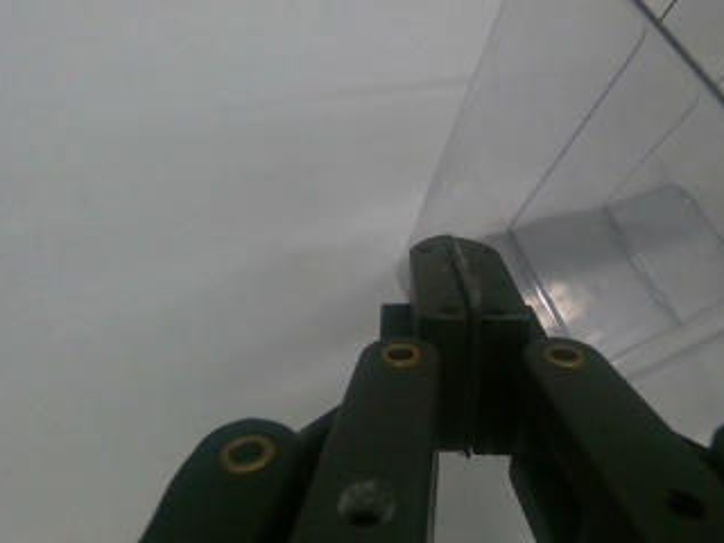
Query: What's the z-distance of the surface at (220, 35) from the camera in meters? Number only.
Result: 0.192
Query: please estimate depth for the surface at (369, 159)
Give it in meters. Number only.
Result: 0.173
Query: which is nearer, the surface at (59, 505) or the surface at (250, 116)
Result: surface at (59, 505)
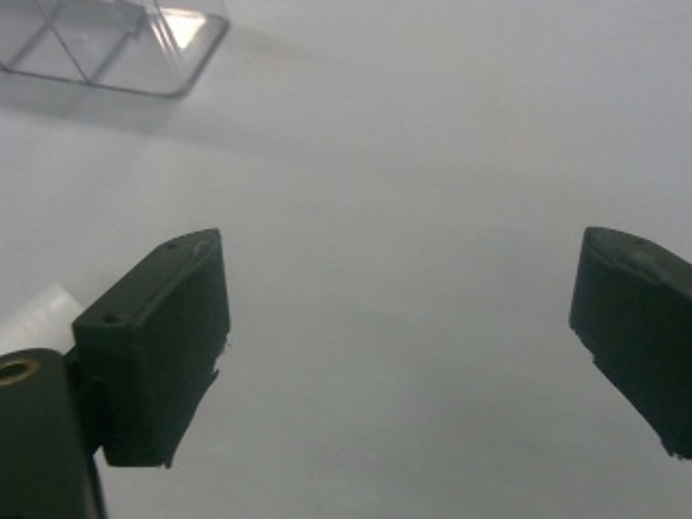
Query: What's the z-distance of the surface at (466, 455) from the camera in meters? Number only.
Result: 0.128
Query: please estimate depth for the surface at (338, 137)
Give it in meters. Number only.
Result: 0.189
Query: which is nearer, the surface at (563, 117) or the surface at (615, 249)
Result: surface at (615, 249)
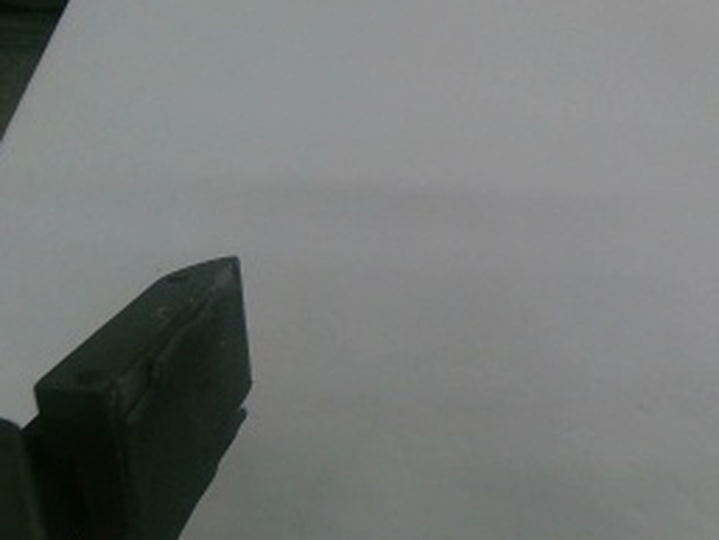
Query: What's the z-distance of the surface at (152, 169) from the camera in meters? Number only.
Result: 0.170
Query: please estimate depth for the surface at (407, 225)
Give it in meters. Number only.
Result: 0.161
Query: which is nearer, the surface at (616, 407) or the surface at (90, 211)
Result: surface at (616, 407)
